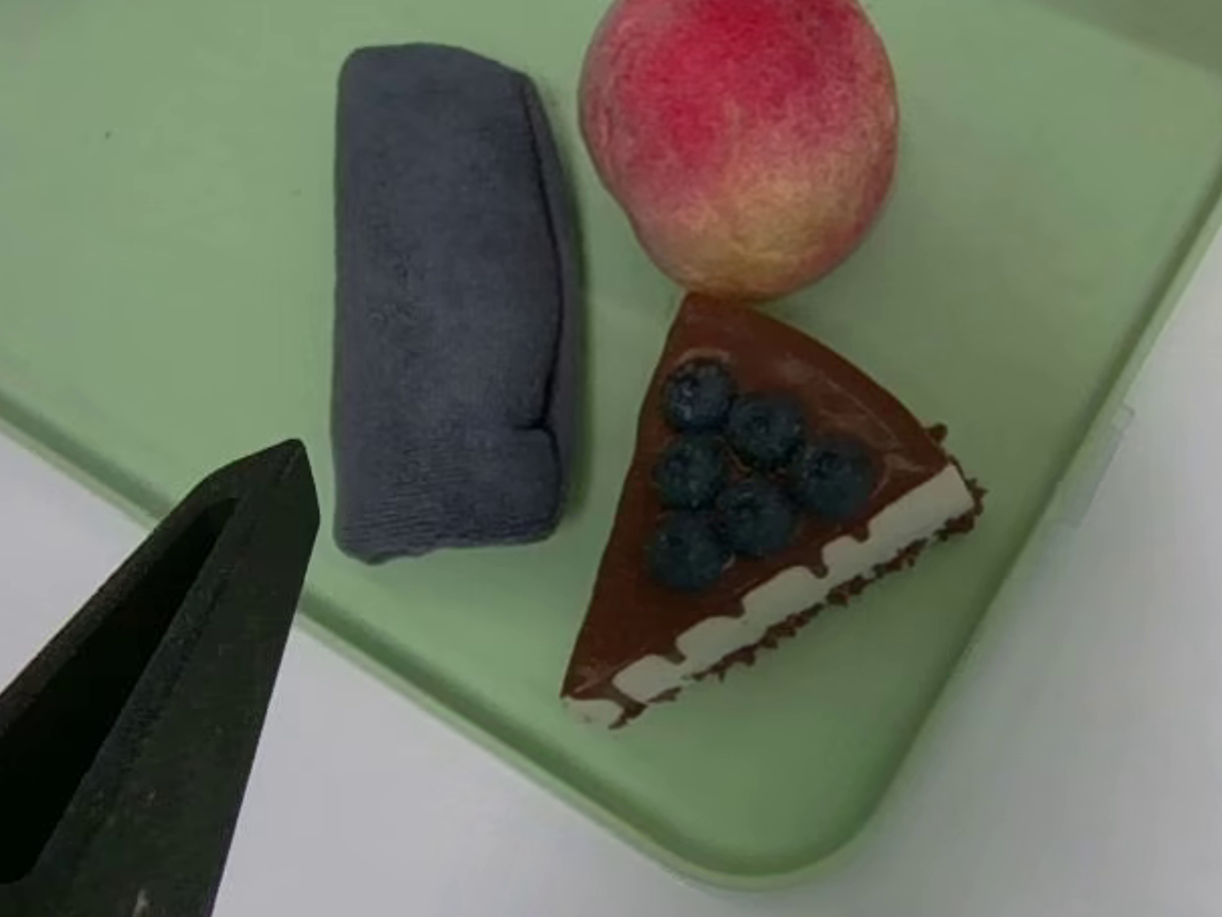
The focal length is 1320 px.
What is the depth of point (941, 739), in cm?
29.1
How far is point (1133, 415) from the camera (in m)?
0.300
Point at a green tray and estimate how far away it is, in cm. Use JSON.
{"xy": [45, 193], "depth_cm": 37.9}
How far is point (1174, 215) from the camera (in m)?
0.307
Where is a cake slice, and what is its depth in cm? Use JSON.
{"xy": [800, 486], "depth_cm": 25.8}
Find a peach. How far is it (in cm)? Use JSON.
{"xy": [737, 77], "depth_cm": 26.2}
